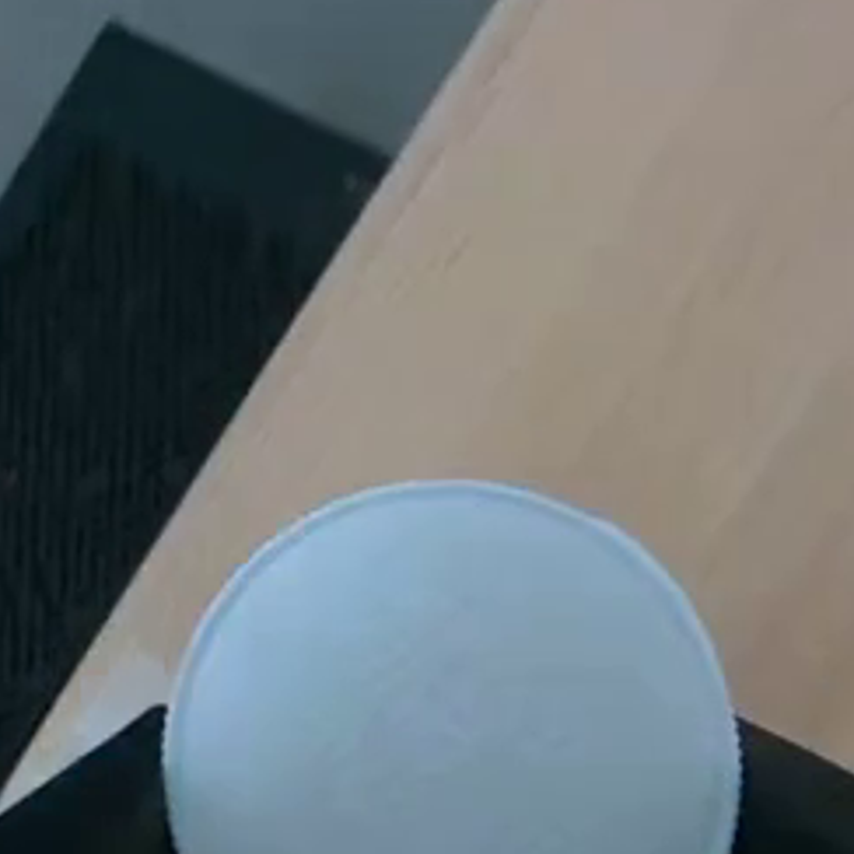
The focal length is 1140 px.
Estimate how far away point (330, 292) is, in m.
0.19
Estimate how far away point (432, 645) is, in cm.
8.6
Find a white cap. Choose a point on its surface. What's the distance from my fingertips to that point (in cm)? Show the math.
Where the fingertips would meet: at (421, 758), depth ≈ 11.0 cm
White cap: at (456, 743), depth ≈ 8.6 cm
Forward = object depth - fingertip depth = 8.6 - 11.0 = -2.4 cm
Right of the fingertips ≈ 0.0 cm
Down from the fingertips ≈ -0.5 cm
Straight-line distance = √(forward² + right² + down²) = √((-2.4)² + 0.0² + (-0.5)²) = 2.5 cm
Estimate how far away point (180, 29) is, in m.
1.26
